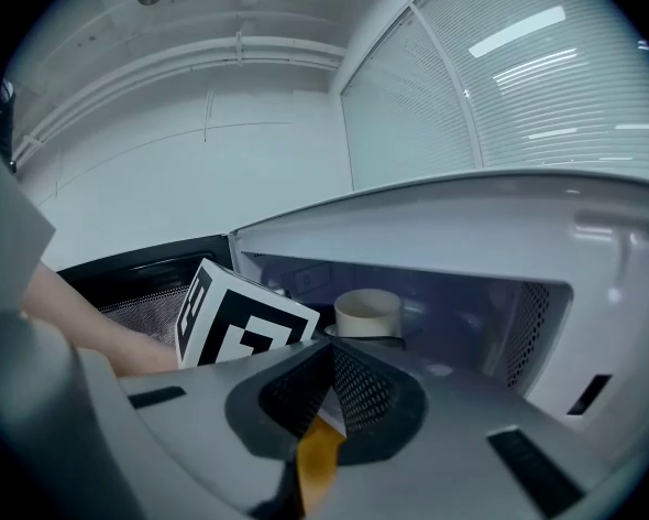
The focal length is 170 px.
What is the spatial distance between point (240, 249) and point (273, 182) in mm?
1652

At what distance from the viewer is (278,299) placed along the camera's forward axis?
0.305ft

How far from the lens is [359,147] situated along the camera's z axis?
133.6 cm

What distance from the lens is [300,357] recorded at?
0.078 m

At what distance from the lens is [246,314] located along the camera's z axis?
82 millimetres

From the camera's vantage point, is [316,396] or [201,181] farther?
[201,181]

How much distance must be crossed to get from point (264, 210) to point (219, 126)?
110.8cm

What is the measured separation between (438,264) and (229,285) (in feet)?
0.311

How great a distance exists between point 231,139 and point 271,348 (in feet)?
6.885

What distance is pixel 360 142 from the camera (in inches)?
51.48

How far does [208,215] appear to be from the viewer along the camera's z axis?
4.698ft

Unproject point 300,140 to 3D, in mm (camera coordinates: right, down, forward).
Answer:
(-274, -1342, 1633)

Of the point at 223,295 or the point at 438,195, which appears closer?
the point at 438,195

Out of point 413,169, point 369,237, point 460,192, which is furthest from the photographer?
point 413,169

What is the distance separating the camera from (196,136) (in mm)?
1269

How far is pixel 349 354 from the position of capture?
82mm

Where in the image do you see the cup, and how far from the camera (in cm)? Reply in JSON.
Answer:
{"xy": [367, 311], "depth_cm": 22.0}

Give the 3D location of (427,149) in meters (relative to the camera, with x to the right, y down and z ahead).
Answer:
(0.574, -0.628, 0.742)
